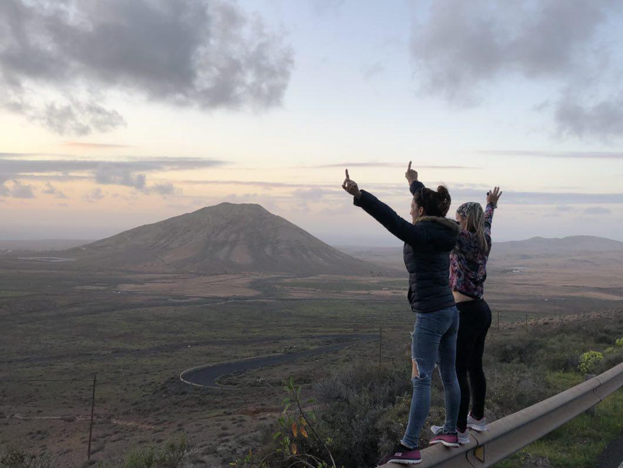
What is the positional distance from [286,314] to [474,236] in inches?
2888

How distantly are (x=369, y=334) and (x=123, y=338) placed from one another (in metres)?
27.9

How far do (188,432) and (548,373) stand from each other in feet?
34.3

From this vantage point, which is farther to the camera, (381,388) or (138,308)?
(138,308)

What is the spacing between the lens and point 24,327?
5930 cm

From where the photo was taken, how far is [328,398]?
10.2 metres

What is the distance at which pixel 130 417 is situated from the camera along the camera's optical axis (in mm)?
22755

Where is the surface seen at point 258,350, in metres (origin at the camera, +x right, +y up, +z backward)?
(-5.05, -11.19, -45.55)

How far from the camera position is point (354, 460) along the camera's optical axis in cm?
614

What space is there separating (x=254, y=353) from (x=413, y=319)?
30.7 m

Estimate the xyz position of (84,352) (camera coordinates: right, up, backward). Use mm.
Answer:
(-21813, -11423, -45539)

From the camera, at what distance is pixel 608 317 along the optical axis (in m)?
29.0

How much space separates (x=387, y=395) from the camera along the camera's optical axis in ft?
32.4

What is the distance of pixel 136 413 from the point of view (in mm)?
23762

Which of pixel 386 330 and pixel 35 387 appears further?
pixel 386 330

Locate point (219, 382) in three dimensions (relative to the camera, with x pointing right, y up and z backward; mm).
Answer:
(-6162, -9875, -31702)

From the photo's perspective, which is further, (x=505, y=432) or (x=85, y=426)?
(x=85, y=426)

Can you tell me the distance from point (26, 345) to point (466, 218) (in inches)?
2201

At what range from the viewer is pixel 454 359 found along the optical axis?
3837 mm

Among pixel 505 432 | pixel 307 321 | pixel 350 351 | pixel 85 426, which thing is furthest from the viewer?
pixel 307 321

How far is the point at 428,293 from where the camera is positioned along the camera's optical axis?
3.62 metres

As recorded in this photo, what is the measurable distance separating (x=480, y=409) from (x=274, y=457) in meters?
3.77

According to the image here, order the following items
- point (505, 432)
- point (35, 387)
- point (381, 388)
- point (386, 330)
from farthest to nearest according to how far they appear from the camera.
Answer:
point (386, 330)
point (35, 387)
point (381, 388)
point (505, 432)
